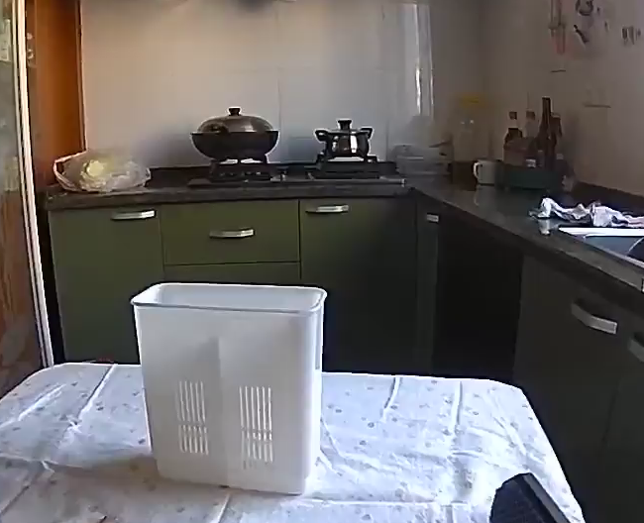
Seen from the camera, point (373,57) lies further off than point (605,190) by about 0.74 m.
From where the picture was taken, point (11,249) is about 1.73 m away.
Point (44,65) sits 2.05 m from the camera.
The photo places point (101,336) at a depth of 2.10 m.
